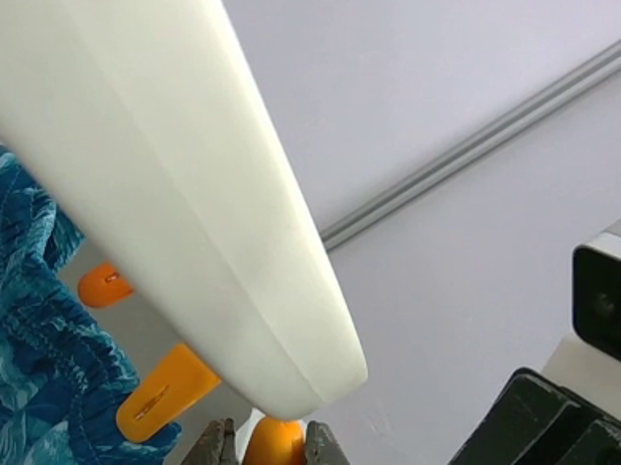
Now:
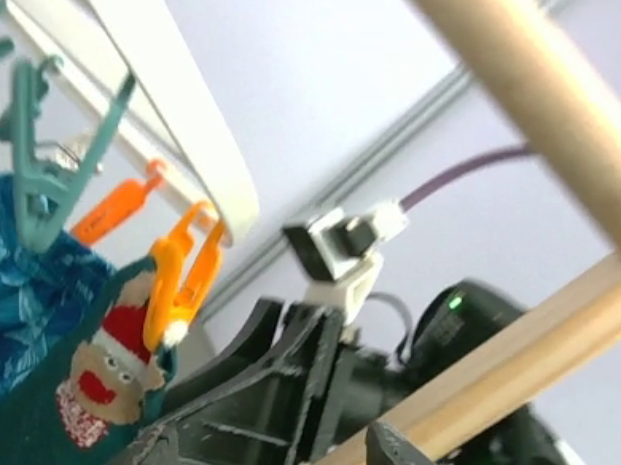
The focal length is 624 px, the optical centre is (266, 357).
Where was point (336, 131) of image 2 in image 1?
[453, 114]
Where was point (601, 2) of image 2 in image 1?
out of view
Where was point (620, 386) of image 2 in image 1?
out of view
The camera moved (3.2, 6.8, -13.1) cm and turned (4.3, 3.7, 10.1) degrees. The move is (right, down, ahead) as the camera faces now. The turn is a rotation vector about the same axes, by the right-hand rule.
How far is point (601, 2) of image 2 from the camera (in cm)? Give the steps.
Same point in image 1: out of view, so can't triangulate
Estimated depth: about 99.0 cm
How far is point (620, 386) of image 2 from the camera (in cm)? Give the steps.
Same point in image 1: out of view, so can't triangulate
Estimated depth: about 86.8 cm
